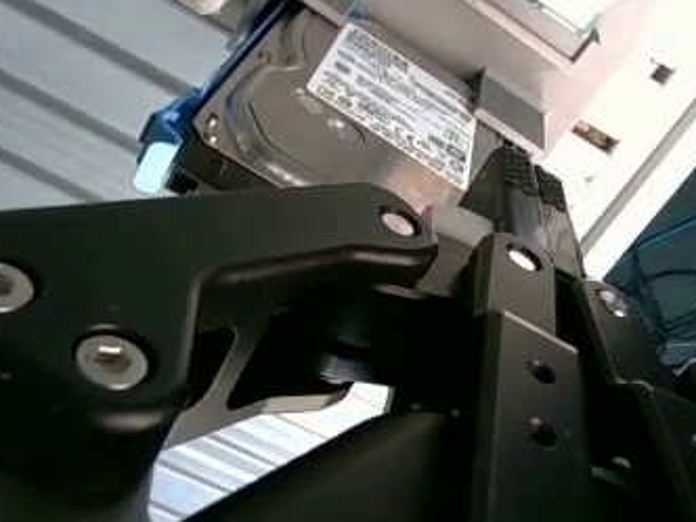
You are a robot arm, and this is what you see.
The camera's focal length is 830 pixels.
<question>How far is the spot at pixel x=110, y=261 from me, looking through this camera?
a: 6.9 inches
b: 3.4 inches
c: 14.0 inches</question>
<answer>b</answer>
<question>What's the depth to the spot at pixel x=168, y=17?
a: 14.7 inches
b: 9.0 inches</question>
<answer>a</answer>
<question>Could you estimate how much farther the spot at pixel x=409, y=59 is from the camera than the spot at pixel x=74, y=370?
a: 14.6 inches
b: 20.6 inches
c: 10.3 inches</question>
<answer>c</answer>
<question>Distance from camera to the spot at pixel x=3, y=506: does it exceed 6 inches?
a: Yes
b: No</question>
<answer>b</answer>
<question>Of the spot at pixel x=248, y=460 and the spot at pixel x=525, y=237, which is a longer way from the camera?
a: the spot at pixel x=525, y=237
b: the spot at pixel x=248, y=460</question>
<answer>b</answer>
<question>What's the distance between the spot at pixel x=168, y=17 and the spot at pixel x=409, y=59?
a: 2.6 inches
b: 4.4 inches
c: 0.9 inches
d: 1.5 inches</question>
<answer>b</answer>
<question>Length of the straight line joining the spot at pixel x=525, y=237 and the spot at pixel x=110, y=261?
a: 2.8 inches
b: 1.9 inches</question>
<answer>a</answer>
